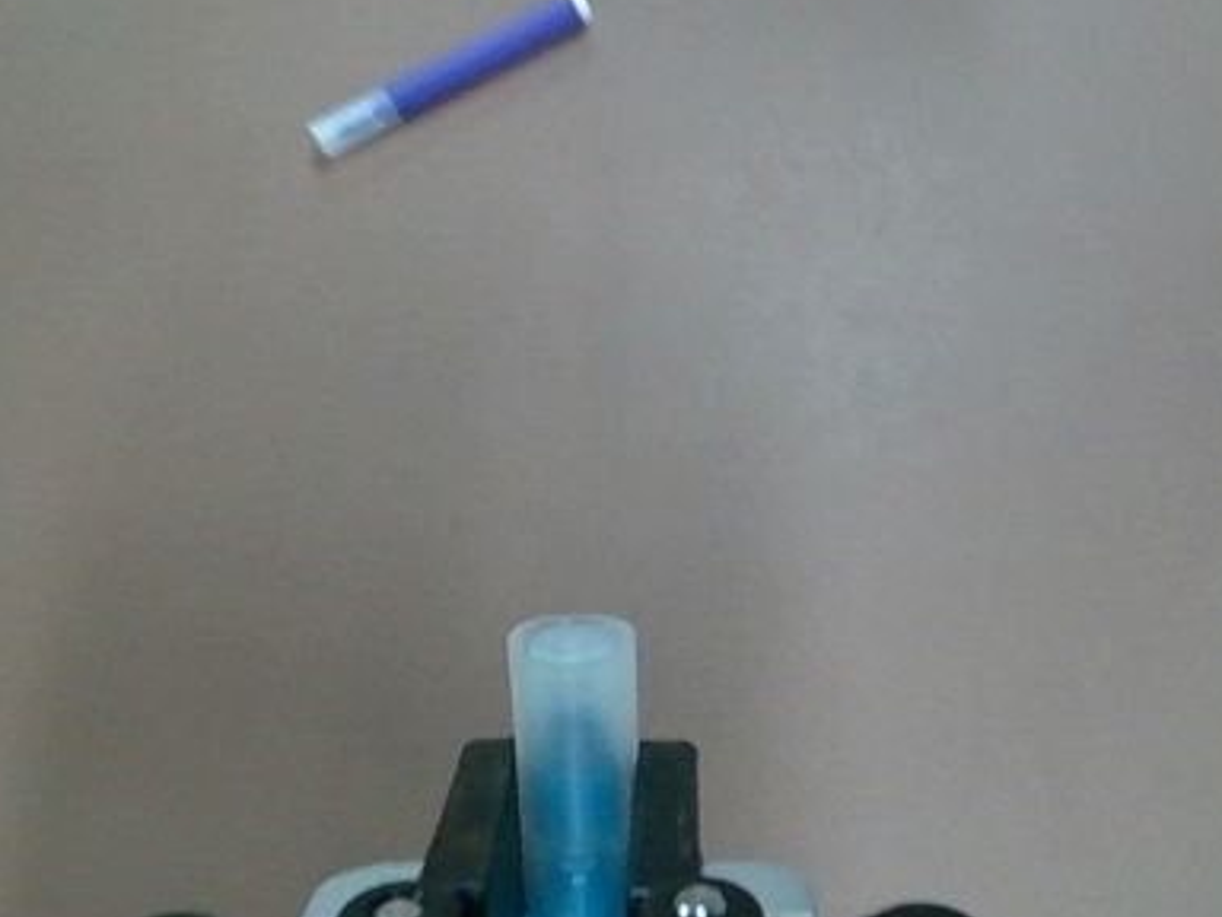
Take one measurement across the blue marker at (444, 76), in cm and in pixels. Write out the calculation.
True size ~ 13.2 cm
Edge pixels: (315, 143), (587, 3)
Apparent size = sqrt((587 - 315)**2 + (143 - 3)**2) = 306 px
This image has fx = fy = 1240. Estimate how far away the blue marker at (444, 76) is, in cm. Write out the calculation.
Depth = focal length * true size / apparent size = 1240 * 13.2 / 306 = 53.5 cm
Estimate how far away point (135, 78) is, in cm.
55.8
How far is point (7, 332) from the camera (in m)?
0.491
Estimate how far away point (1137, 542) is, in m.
0.406
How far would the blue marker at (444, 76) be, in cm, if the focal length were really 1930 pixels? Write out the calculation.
Depth = focal length * true size / apparent size = 1930 * 13.2 / 306 = 83.3 cm
